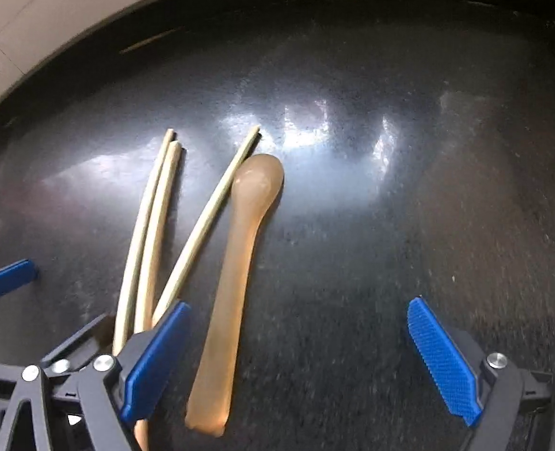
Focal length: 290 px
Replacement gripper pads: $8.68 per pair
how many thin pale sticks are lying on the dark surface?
three

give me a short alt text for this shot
Gripper over sticks and a tan spoon-shaped utensil

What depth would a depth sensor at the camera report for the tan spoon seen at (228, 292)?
Approx. 0.141 m

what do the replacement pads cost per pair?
$8.68

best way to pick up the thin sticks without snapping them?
gentle grip near the middle

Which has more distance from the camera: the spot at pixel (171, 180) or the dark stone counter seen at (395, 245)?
The spot at pixel (171, 180)

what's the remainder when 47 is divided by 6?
5

